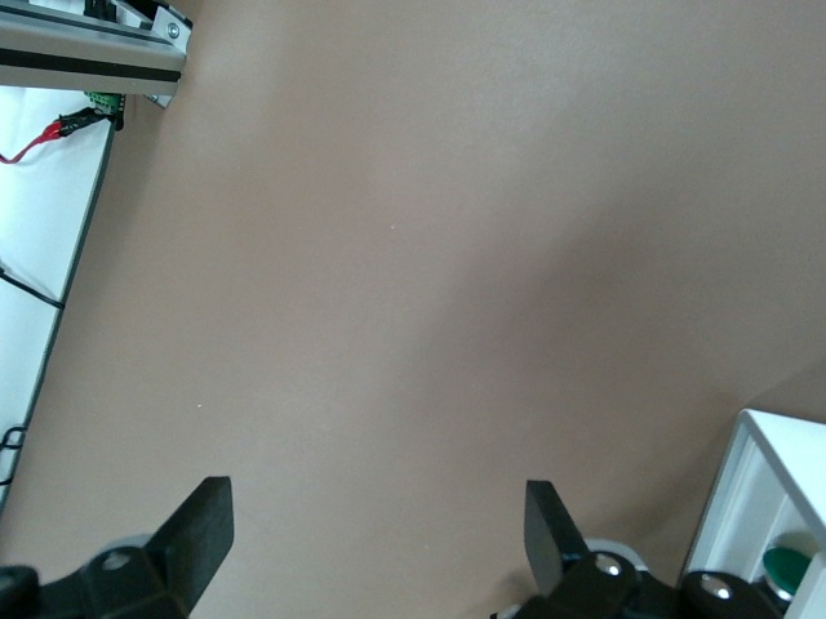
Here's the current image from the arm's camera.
<question>Tell me how far the end effector's fingertips are from the green cap near (785, 569). [cm]</question>
<answer>42.3</answer>
